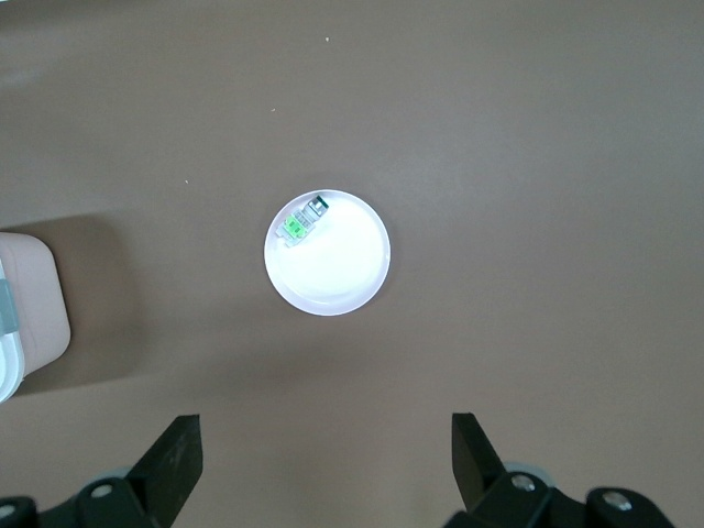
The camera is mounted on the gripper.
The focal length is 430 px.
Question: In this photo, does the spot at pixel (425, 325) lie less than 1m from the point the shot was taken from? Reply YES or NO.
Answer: YES.

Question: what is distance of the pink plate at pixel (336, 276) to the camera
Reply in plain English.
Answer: The depth is 0.643m.

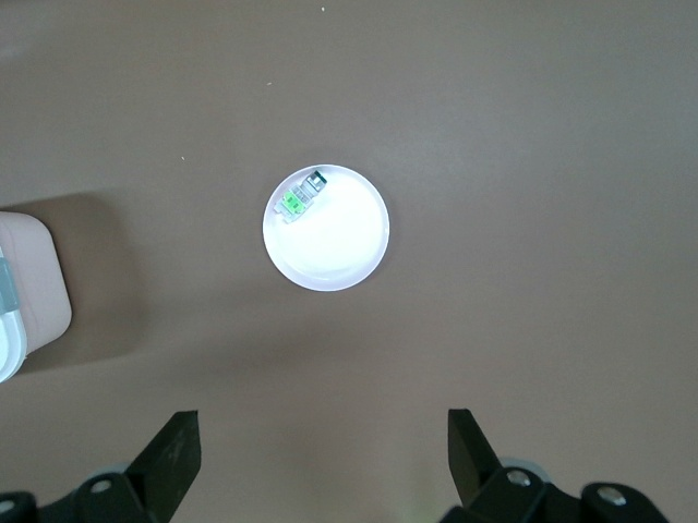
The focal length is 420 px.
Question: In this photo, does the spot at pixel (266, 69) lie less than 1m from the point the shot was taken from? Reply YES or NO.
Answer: YES.

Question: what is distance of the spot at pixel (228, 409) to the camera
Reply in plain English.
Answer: The depth is 0.670m.

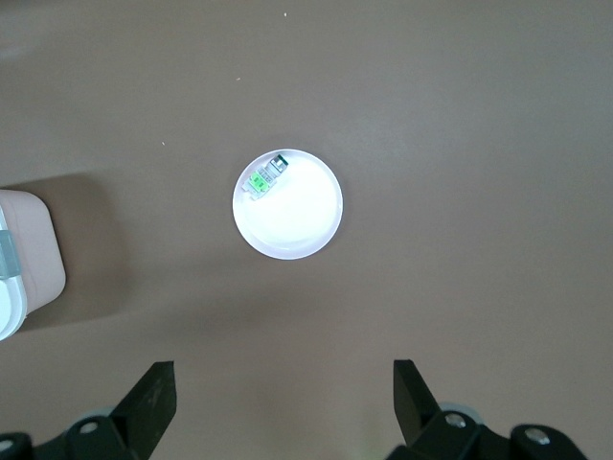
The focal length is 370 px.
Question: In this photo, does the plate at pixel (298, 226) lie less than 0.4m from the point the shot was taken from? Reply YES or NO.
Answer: NO.

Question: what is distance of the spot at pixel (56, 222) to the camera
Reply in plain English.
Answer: The depth is 0.644m.

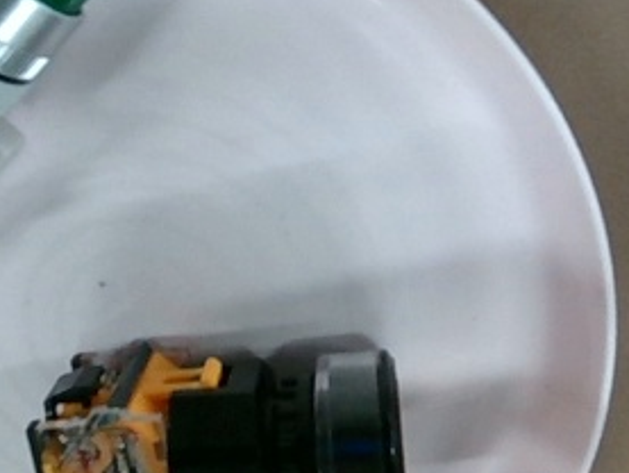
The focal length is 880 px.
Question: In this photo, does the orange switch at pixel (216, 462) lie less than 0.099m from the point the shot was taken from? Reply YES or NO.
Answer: NO.

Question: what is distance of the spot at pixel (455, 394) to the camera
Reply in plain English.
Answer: The depth is 0.187m.

